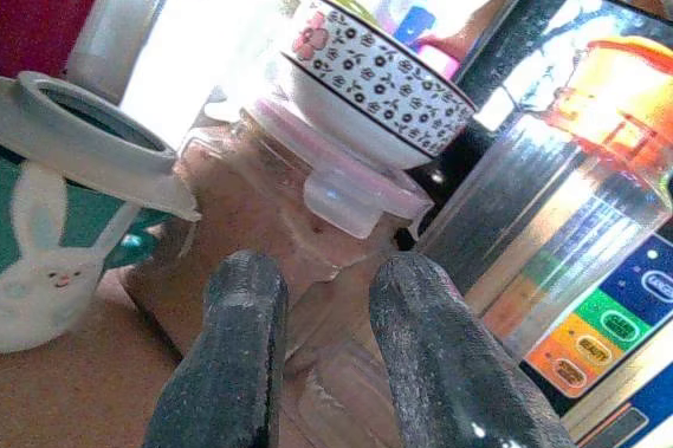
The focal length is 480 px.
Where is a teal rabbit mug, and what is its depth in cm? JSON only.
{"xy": [36, 186], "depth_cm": 15.9}
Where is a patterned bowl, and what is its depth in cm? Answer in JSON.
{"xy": [358, 85], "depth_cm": 20.8}
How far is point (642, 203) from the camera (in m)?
0.222
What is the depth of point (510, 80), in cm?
31.4
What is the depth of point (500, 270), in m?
0.288
